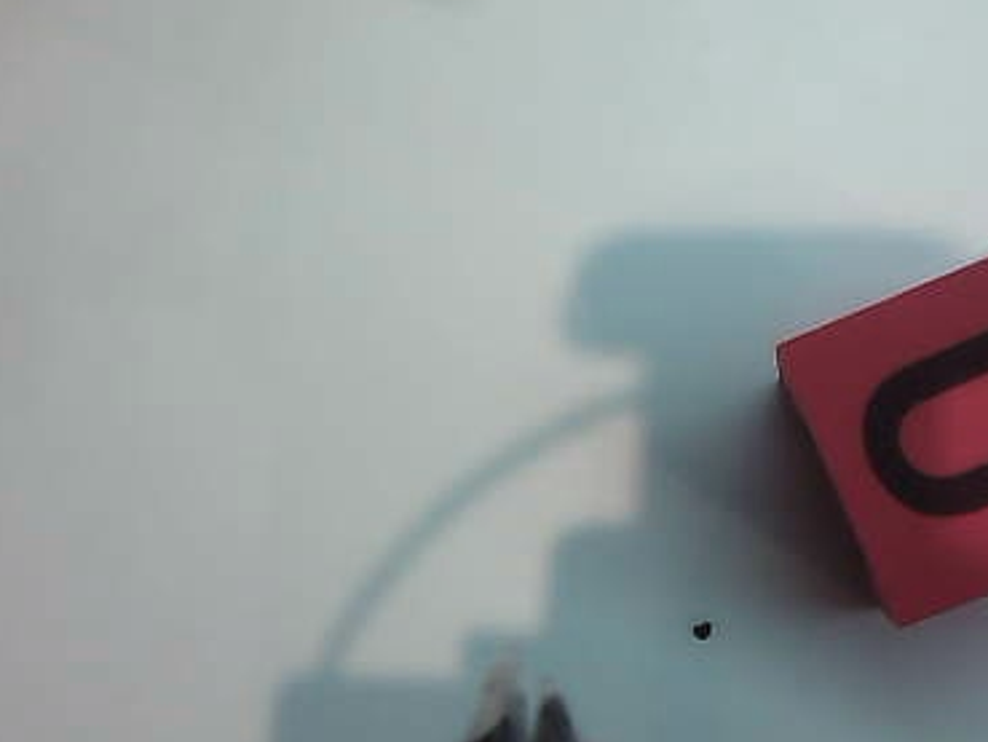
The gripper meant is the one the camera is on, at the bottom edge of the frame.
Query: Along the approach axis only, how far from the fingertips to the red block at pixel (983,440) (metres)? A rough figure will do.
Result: The red block at pixel (983,440): 0.09 metres.
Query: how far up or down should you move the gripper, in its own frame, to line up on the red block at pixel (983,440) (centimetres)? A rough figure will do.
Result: The TCP, moving up or down in the tool frame to center on the red block at pixel (983,440), needs to go 5 centimetres down.
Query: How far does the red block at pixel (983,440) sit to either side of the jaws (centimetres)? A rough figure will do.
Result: For the red block at pixel (983,440): 6 centimetres to the right.
